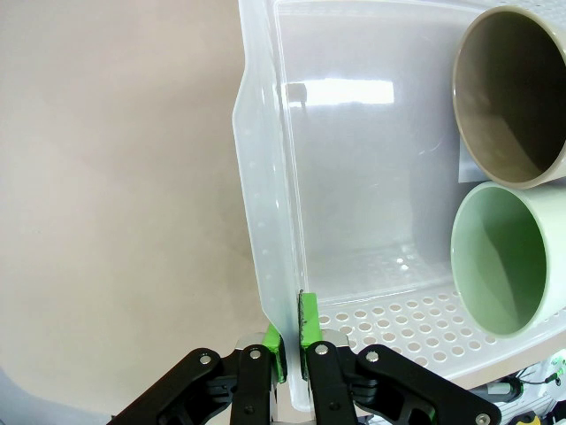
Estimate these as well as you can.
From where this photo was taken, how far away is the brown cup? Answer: Approximately 16.4 cm.
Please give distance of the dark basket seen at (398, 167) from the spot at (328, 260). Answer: I don't see any dark basket in this image.
